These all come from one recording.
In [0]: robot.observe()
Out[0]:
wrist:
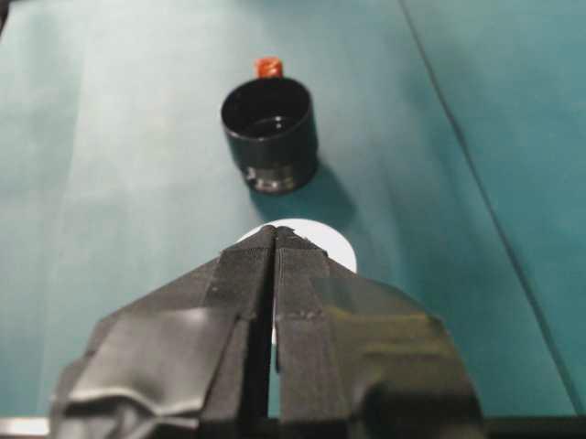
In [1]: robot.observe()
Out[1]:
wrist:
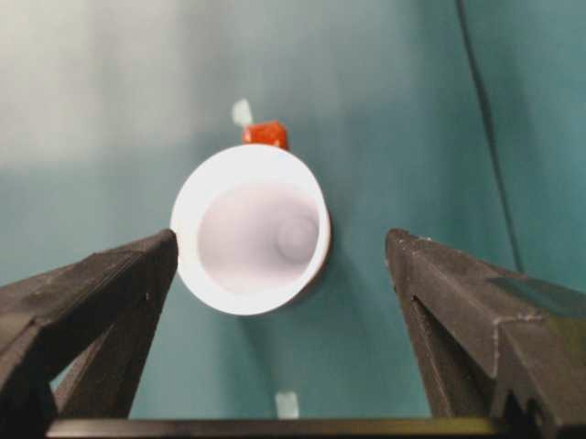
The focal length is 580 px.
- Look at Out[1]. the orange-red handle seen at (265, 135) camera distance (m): 0.31
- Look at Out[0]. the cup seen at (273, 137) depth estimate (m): 0.39
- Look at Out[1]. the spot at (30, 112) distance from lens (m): 0.38
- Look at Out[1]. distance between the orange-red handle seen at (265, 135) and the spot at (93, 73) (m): 0.15
